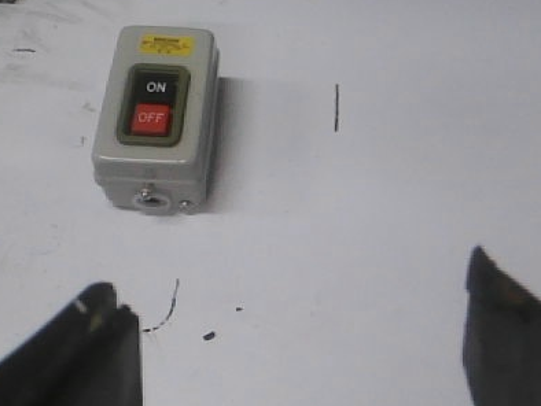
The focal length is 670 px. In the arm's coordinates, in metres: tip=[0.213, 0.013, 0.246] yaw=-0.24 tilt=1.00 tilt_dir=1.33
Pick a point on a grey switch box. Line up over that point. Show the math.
Grey switch box: at (153, 144)
Where the gripper would land: below the image
Gap right in the image ~ -0.072 m
Gap up in the image ~ 0.160 m
Image right, in the arm's axes = (cos(yaw), sin(yaw)) = (cos(-0.24), sin(-0.24)) = (0.971, -0.238)
Image up, in the arm's axes = (-sin(yaw), cos(yaw)) = (0.238, 0.971)
Move = gap right * image right + gap up * image up = -0.072 * (0.971, -0.238) + 0.160 * (0.238, 0.971) = (-0.032, 0.172) m
New position = tip + move = (0.213, 0.013) + (-0.032, 0.172) = (0.181, 0.185) m
Length of the move = sqrt((-0.032)**2 + 0.172**2) = 0.175 m
Lined up already (within 0.02 m)? 0.175 >= 0.02, so no
